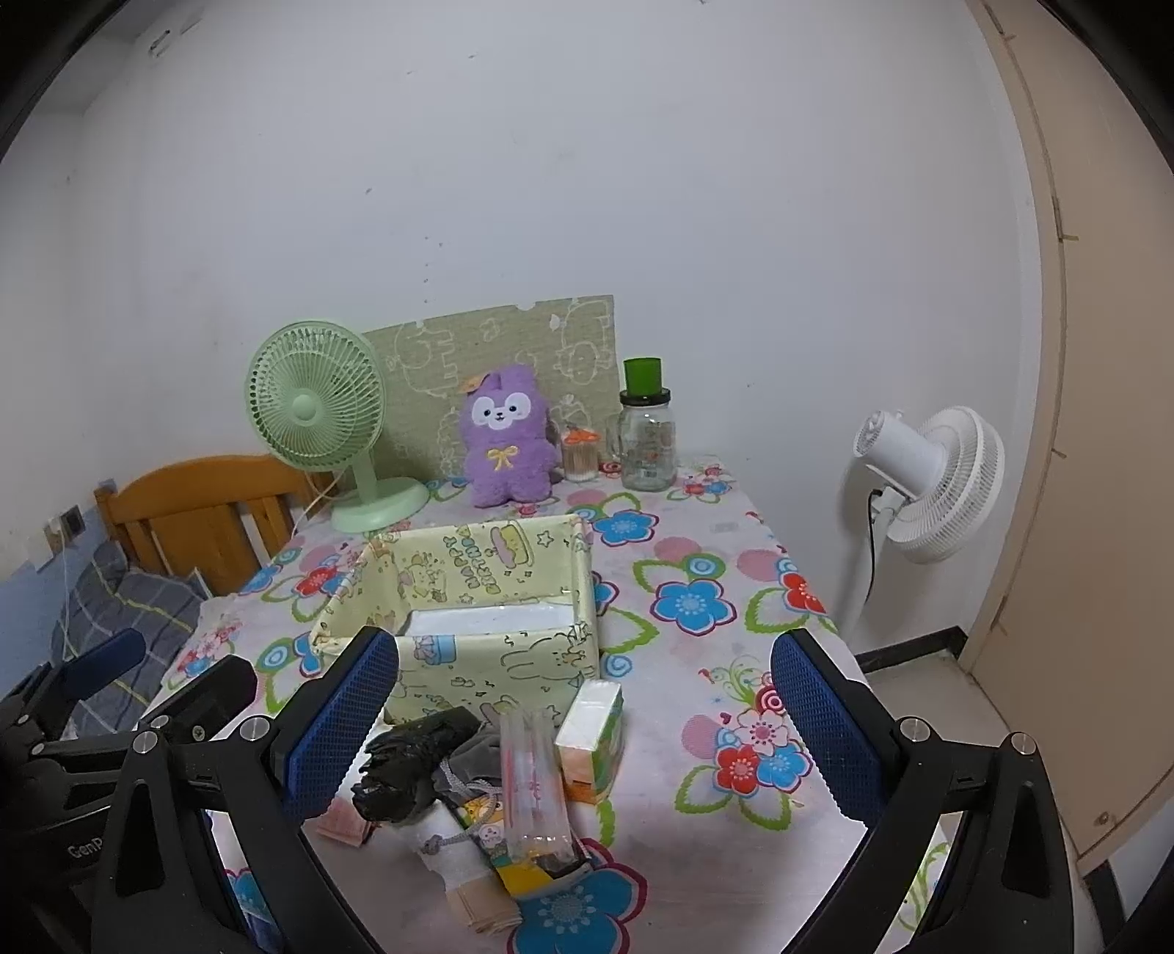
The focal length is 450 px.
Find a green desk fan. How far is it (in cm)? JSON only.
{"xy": [315, 382], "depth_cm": 49.5}
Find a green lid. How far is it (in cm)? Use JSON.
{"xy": [642, 372], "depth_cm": 58.9}
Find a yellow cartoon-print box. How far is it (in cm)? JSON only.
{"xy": [499, 568], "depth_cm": 40.3}
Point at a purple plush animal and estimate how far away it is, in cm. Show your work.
Position in the image: (511, 459)
Opposite edges: (464, 439), (545, 431)
Span in the image = √((545 - 464)² + (439 - 431)²) = 81 px
True span ≈ 12.5 cm
Distance = focal length × true span / span in the image = 450 × 12.5 / 81 = 69.4 cm
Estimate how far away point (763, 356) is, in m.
0.706
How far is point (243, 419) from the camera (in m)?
0.723
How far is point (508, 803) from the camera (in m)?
0.196
